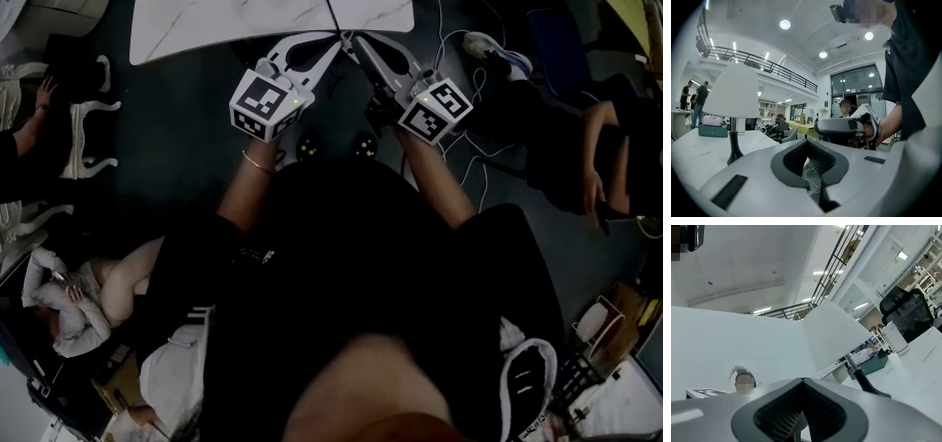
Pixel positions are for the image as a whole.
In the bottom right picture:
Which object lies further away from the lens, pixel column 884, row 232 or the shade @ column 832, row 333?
pixel column 884, row 232
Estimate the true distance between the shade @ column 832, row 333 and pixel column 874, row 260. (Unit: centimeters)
360.5 cm
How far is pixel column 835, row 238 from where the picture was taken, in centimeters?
402.2 cm
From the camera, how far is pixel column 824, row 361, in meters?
0.289 m
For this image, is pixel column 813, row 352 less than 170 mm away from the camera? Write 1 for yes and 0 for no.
0
